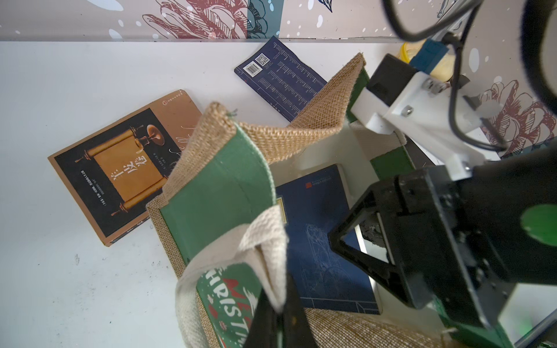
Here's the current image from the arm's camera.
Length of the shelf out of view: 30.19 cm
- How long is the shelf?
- The shelf is 30.19 cm long.
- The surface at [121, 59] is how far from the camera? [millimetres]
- 376 mm
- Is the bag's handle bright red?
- No, the bag's handle is white.
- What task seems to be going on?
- Packing or unpacking a bag
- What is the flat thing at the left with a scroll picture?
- A brown book or mouse pad
